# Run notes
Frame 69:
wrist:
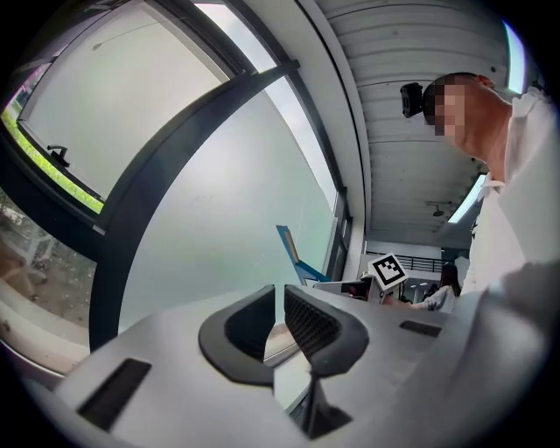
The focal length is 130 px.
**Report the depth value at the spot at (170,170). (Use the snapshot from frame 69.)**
About 25.8 cm

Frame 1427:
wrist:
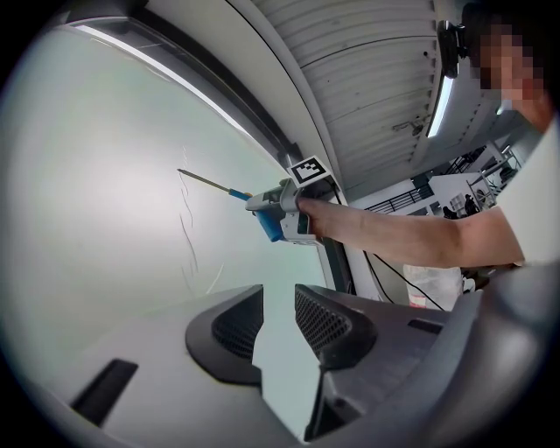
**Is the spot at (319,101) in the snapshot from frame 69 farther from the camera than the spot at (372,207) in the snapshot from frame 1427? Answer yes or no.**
No

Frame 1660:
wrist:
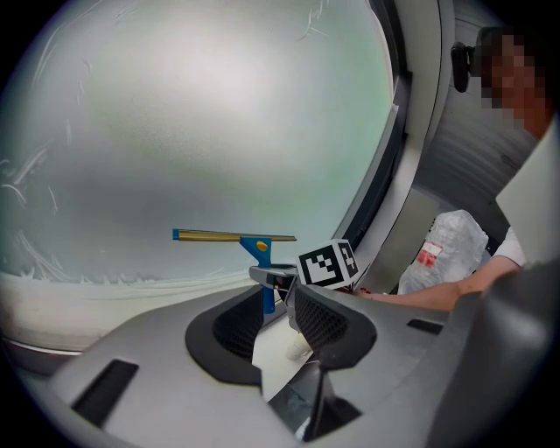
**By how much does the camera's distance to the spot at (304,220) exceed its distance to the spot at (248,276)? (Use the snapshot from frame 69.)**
About 41.8 cm

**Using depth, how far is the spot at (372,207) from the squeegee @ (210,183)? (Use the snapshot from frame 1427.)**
About 363.5 cm

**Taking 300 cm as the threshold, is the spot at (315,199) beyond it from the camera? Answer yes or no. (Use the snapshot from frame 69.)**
No

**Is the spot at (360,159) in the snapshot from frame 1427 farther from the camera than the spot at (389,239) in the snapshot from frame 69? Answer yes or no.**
No

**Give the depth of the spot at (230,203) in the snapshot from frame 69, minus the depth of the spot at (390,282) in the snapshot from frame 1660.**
-69.7 cm

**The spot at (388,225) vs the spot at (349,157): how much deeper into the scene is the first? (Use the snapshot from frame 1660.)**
About 84.9 cm

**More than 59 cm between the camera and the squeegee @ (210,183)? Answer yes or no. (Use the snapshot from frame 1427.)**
No

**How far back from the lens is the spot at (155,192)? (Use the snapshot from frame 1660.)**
About 14.2 cm

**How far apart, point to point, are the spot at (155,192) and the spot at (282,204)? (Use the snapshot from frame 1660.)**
About 26.2 cm

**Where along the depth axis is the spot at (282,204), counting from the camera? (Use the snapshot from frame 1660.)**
About 33.2 cm

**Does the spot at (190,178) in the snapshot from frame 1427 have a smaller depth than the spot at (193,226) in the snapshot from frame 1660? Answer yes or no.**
No

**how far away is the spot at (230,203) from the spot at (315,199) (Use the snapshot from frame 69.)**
About 87.5 cm

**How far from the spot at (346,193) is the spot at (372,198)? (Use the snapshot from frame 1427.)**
About 70.4 cm

